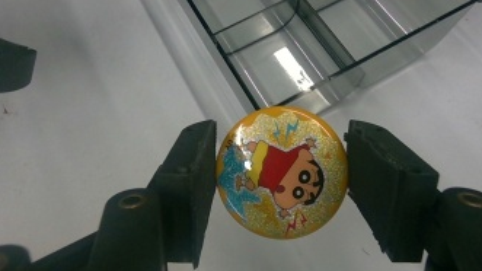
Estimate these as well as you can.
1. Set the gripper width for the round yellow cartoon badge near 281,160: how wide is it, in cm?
About 3.6 centimetres.
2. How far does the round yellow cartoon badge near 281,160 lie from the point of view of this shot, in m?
Maybe 0.087 metres.
